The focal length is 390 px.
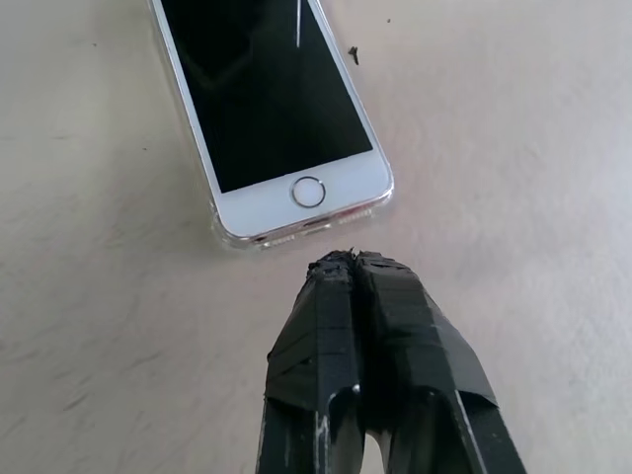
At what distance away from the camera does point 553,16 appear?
0.535 ft

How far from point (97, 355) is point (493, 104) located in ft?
0.541

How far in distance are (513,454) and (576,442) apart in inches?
3.85

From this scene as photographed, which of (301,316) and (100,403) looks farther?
(100,403)

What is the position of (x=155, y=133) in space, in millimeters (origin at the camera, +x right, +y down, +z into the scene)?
(-54, -36, 135)

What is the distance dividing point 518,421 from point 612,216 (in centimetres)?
8.4

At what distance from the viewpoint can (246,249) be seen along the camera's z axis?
12.8 centimetres

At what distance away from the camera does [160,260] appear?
0.126 metres

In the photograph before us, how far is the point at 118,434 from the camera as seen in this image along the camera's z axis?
0.112m

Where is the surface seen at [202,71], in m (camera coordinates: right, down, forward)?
(-0.036, -0.055, 0.129)

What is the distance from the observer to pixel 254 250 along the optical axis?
12.9cm

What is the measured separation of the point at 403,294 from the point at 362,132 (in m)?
0.072

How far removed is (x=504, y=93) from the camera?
15.2 centimetres

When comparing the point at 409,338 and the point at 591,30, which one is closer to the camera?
the point at 409,338

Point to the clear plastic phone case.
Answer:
(239, 240)

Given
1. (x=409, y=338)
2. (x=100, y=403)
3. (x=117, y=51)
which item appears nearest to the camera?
(x=409, y=338)

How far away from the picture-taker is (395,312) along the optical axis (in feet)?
0.222

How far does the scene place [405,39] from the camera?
0.500ft
